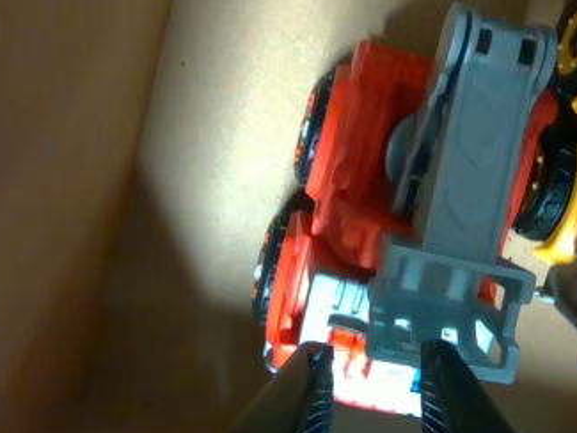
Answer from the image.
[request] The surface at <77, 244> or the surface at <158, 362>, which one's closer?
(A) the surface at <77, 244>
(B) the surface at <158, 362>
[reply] A
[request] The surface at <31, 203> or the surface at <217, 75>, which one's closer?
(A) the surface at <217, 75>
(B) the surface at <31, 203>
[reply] B
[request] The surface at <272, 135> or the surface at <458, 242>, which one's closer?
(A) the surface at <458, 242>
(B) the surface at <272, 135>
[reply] A
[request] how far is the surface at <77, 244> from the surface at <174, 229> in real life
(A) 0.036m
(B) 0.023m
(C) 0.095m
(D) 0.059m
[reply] A
